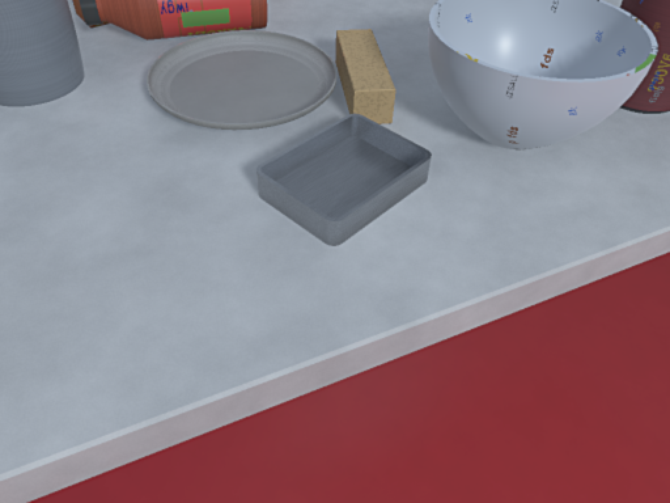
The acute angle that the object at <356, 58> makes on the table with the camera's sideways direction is 82°.
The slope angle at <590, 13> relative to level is 85°.
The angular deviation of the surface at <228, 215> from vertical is 90°.
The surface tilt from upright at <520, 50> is 32°.
